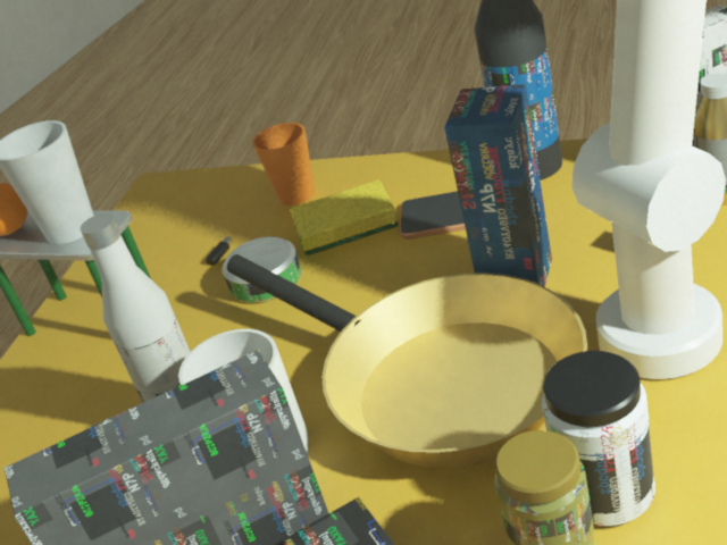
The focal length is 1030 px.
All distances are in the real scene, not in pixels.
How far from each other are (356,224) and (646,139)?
0.453 meters

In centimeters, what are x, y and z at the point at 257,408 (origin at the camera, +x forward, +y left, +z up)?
(77.7, 8.0, -10.2)

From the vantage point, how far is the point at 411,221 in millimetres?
1190

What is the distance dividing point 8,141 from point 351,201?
1.270 ft

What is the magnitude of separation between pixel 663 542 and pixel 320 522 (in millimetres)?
264

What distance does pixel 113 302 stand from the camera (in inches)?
35.82

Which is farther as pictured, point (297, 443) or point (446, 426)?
point (446, 426)

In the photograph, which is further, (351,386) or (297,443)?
(351,386)

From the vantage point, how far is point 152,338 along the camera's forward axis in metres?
0.926

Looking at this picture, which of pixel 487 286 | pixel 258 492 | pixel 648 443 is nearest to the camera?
pixel 648 443

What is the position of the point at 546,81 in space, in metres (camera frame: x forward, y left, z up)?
(1.158, -0.205, 0.214)

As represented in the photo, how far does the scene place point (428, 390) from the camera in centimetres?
96.0

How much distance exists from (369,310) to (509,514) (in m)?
0.325

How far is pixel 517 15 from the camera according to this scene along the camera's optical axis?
1.106 m

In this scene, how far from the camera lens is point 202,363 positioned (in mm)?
920

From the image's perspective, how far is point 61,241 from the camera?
3.599 feet

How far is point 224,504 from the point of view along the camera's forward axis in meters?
0.807

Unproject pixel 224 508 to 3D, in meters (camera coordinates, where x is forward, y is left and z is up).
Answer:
(0.809, 0.109, -0.184)

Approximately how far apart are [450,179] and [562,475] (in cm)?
60.6

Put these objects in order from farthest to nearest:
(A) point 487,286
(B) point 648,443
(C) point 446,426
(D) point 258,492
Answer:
(A) point 487,286 → (C) point 446,426 → (D) point 258,492 → (B) point 648,443

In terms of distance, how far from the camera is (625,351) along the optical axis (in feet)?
2.963

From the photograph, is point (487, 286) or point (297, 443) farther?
point (487, 286)

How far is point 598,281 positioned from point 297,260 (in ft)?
1.085
